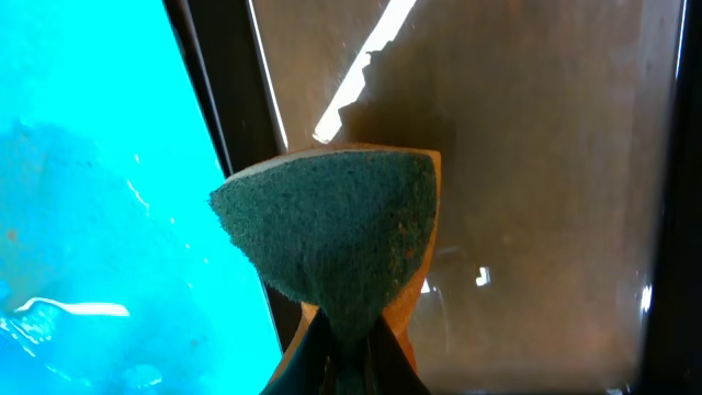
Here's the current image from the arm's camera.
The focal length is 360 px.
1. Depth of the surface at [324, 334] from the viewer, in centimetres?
7.8 cm.
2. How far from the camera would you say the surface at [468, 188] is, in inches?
6.7 in.
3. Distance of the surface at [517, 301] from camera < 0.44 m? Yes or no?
Yes.
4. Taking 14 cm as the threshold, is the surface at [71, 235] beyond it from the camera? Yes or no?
Yes.
